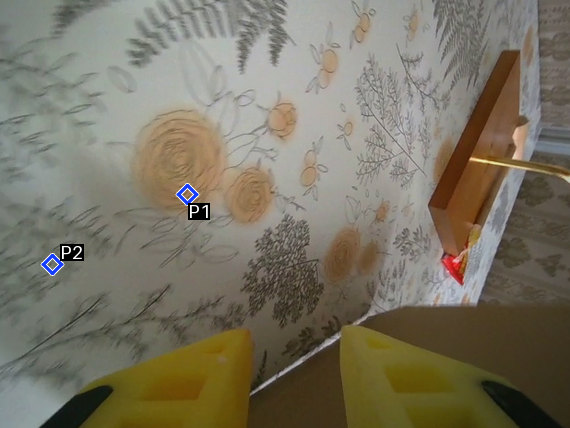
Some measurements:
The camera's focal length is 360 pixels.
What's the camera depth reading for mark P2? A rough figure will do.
12 cm
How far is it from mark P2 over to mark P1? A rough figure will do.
5 cm
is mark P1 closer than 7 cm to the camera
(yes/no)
No
